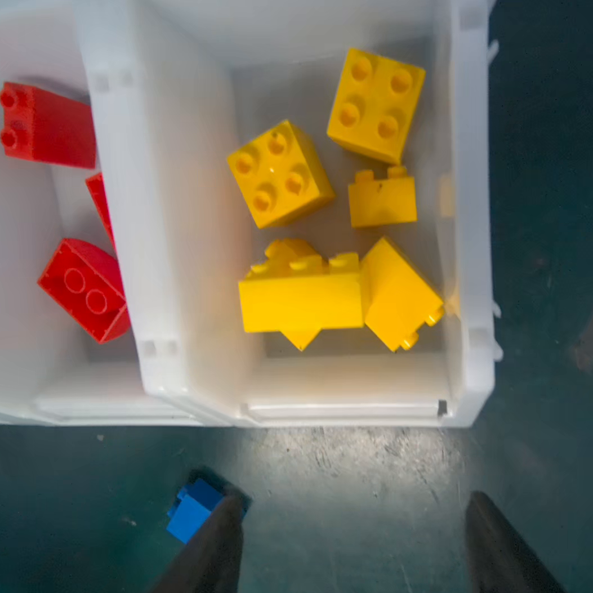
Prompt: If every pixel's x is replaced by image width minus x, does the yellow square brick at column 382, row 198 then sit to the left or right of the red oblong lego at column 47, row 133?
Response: left

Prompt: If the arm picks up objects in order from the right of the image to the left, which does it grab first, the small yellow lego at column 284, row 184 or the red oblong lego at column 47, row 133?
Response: the small yellow lego

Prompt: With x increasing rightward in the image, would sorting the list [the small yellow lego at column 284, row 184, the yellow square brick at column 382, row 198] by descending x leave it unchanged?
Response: no

